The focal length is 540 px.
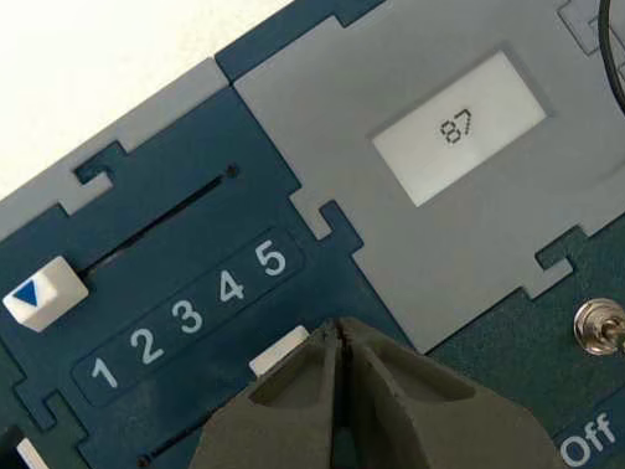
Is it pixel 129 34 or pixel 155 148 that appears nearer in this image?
pixel 155 148

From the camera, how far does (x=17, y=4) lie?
0.239m

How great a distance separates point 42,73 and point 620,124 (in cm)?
23.0

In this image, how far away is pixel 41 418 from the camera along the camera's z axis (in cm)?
15.4

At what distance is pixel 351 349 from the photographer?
0.391 feet

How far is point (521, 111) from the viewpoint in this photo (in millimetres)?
164

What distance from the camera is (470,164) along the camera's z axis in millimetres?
163

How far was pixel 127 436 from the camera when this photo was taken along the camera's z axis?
155 mm

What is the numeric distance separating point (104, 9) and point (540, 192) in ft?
0.651

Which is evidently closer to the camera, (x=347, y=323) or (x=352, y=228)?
(x=347, y=323)

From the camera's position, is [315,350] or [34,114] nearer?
[315,350]

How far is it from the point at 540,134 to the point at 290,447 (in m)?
0.129

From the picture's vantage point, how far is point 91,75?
0.789ft

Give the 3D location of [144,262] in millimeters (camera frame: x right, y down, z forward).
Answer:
(-50, 8, 158)

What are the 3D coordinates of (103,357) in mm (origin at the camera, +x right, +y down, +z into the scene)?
(-62, 37, 156)

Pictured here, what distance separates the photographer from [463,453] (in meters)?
0.072

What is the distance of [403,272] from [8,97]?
0.195m

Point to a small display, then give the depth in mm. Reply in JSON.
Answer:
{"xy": [458, 128], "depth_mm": 163}
